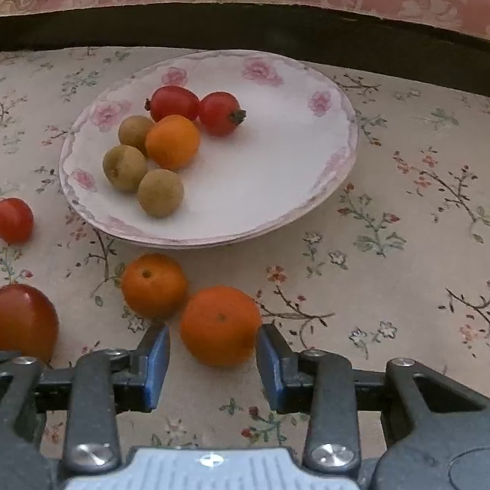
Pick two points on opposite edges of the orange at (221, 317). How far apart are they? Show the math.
True span ~ 3.6 cm
Edge pixels: (208, 364), (230, 287)
Apparent span = sqrt((230 - 208)**2 + (364 - 287)**2) = 80 px
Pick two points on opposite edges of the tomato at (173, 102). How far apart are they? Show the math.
True span ~ 3.7 cm
Edge pixels: (145, 104), (198, 102)
Apparent span = sqrt((198 - 145)**2 + (104 - 102)**2) = 53 px
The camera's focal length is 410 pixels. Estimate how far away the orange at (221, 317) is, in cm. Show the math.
Distance from the camera = focal length * true span / apparent span = 410 * 3.6 / 80 = 18.4 cm
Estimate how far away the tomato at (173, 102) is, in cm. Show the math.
Distance from the camera = focal length * true span / apparent span = 410 * 3.7 / 53 = 28.6 cm
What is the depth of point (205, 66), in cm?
29.7
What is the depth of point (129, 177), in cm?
23.5
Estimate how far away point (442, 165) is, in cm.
23.7
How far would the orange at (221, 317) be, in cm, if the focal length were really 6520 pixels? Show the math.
Distance from the camera = focal length * true span / apparent span = 6520 * 3.6 / 80 = 293.4 cm
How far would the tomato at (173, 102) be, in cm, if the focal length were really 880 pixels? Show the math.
Distance from the camera = focal length * true span / apparent span = 880 * 3.7 / 53 = 61.4 cm
